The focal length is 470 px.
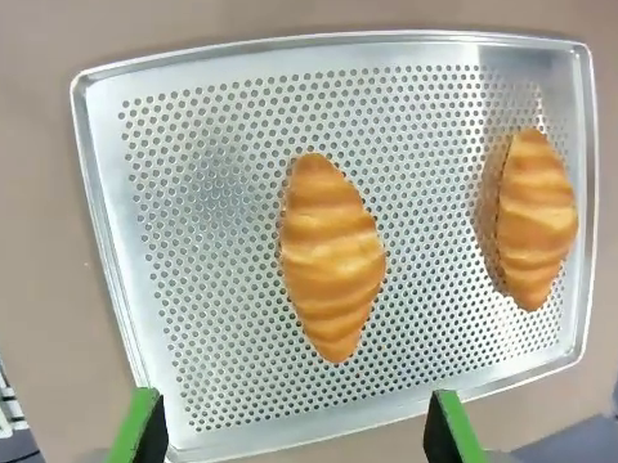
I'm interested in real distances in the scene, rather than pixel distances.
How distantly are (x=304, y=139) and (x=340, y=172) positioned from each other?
36 mm

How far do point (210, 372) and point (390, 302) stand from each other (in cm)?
14.8

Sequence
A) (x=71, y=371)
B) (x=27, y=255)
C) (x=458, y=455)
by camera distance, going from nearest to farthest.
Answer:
1. (x=458, y=455)
2. (x=27, y=255)
3. (x=71, y=371)

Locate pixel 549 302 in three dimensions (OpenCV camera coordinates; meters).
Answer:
(0.222, 0.062, 0.388)

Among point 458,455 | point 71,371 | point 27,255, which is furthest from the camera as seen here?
point 71,371

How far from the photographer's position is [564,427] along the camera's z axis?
441mm

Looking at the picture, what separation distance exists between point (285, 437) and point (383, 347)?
0.109 m

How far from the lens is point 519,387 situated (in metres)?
0.407

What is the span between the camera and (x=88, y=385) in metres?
0.319

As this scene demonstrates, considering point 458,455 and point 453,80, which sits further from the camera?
point 453,80

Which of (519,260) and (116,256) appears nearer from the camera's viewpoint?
(116,256)

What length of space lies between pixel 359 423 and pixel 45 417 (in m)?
0.263

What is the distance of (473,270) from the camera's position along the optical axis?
0.361m

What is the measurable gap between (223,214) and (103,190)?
0.084 m

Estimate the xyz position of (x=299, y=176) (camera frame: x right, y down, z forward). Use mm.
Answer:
(-6, -35, 294)

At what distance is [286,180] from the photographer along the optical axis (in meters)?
0.315

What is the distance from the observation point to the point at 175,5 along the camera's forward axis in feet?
0.903

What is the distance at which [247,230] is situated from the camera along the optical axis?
1.045 feet

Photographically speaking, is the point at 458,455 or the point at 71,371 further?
the point at 71,371

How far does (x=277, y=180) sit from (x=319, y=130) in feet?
0.147

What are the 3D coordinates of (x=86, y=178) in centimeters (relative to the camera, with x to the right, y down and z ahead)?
(-14.3, -3.7, 27.8)

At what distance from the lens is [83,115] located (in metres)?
0.272

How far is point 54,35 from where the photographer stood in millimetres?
261
